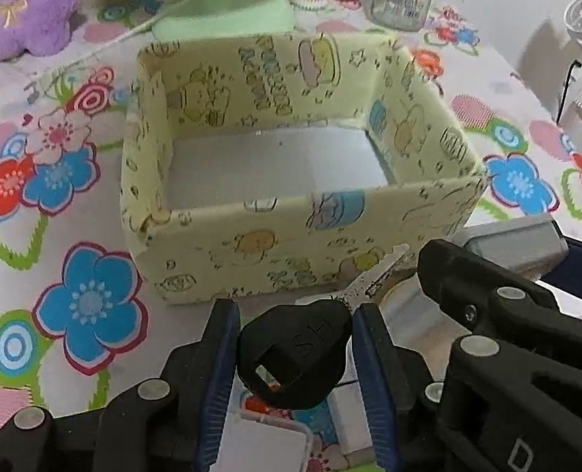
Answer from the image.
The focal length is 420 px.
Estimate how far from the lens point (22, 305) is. approximately 25.3 centimeters
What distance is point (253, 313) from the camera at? approximately 26.7 centimeters
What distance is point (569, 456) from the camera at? approximately 3.9 centimeters
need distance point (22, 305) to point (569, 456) approximately 31.2 centimeters
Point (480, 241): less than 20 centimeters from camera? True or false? true
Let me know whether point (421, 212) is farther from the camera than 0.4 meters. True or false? false
